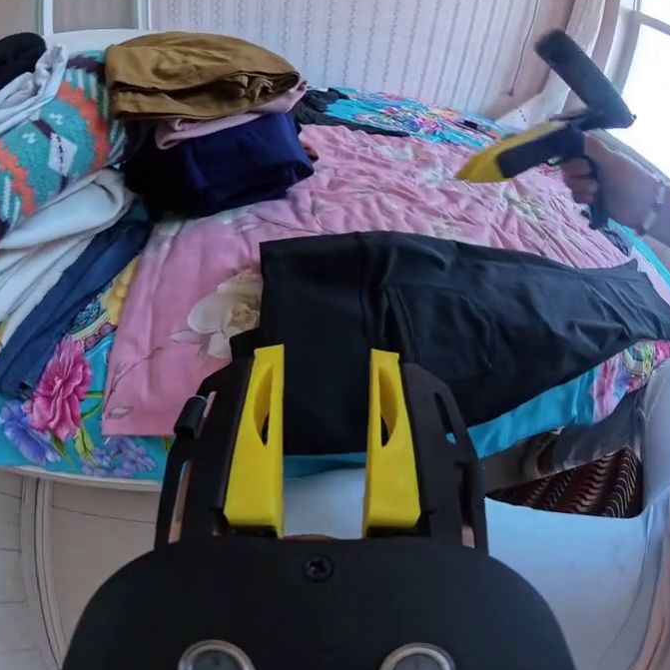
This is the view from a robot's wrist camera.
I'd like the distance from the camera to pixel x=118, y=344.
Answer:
From where the picture was taken, pixel x=118, y=344 is about 302 mm away.
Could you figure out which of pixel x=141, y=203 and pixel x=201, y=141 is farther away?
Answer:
Comparing pixel x=201, y=141 and pixel x=141, y=203, the more distant object is pixel x=141, y=203.
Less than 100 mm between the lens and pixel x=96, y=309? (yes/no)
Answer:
No
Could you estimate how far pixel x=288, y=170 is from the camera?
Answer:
As far as I can tell, pixel x=288, y=170 is 454 mm from the camera.
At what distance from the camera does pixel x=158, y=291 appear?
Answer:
The picture puts pixel x=158, y=291 at a depth of 349 mm.
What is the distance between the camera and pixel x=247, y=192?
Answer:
Looking through the camera, pixel x=247, y=192 is about 468 mm away.
